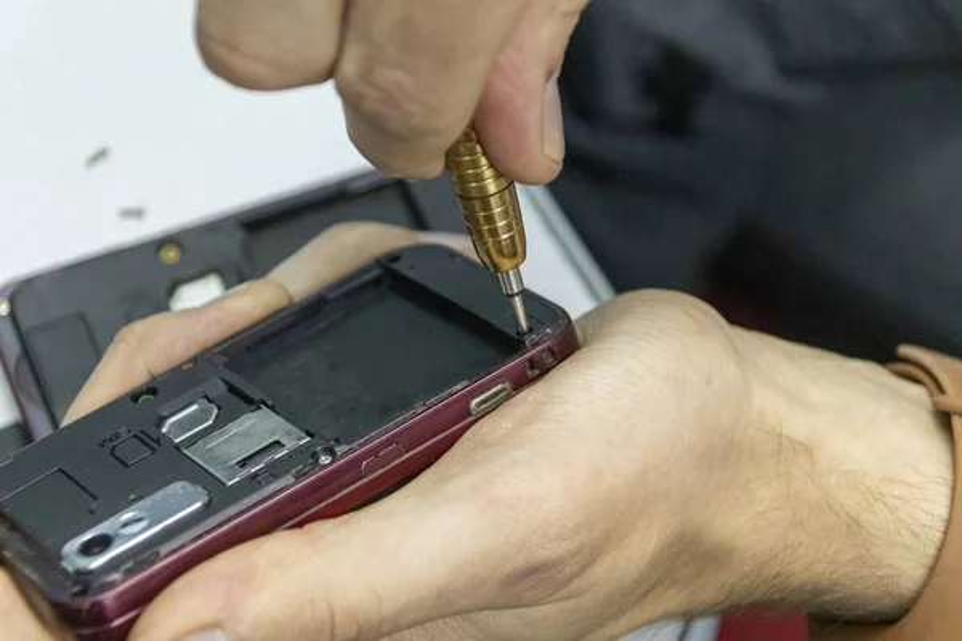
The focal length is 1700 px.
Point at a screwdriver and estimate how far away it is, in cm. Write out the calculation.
Location: (491, 217)
Edge pixels: (462, 133), (529, 330)
Apparent size = √((529 − 462)² + (330 − 133)²) = 208 px
True size ≈ 4.4 cm
Distance from the camera = focal length × true size ÷ apparent size = 1700 × 4.4 ÷ 208 = 36.0 cm
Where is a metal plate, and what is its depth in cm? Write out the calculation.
Location: (132, 528)
Edge pixels: (63, 564), (202, 489)
Apparent size = √((202 − 63)² + (564 − 489)²) = 158 px
True size ≈ 3.0 cm
Distance from the camera = focal length × true size ÷ apparent size = 1700 × 3.0 ÷ 158 = 32.3 cm
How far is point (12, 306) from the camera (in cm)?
44.2
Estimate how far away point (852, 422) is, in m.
0.43
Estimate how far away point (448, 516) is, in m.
0.33
